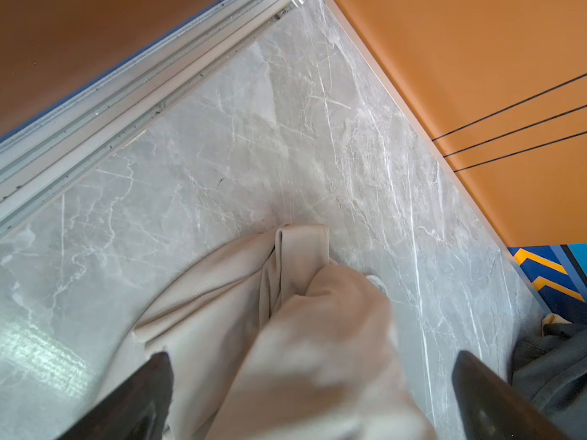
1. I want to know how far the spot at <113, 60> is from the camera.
Roughly 29.5 cm
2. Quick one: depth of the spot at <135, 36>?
Roughly 29.3 cm
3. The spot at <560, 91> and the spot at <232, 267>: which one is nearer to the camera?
The spot at <232, 267>
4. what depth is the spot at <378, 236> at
Roughly 37.6 cm
